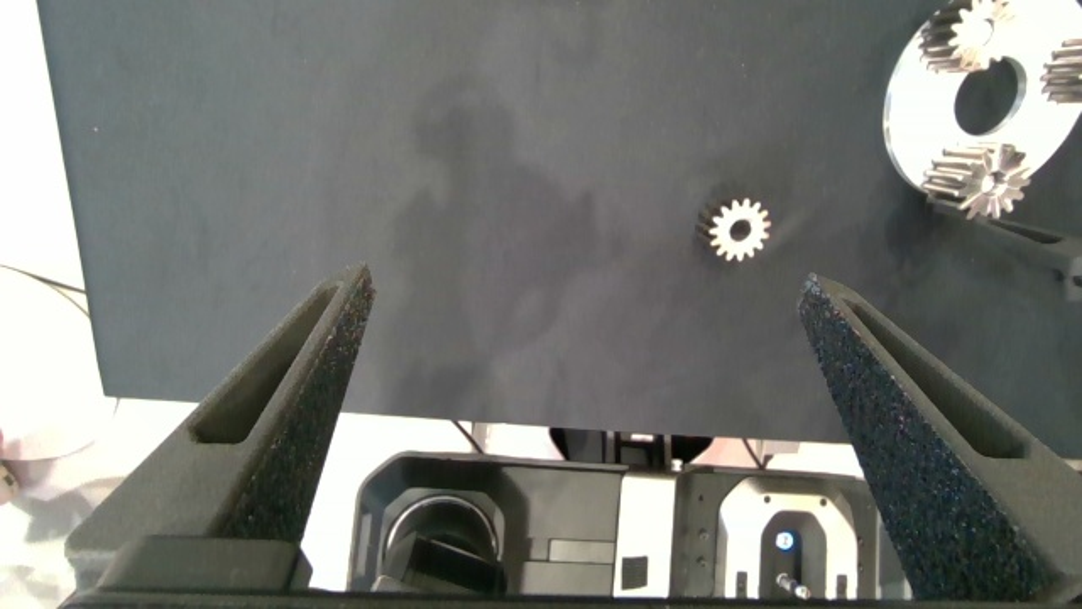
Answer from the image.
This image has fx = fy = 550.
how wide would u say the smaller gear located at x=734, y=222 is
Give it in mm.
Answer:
The smaller gear located at x=734, y=222 has a width of 45 millimeters.
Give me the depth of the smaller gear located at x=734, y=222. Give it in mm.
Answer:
In this image, the depth of the smaller gear located at x=734, y=222 is roughly 374 millimeters.
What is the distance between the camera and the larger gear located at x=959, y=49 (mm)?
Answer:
The estimated depth of the larger gear located at x=959, y=49 from the camera is 328 millimeters.
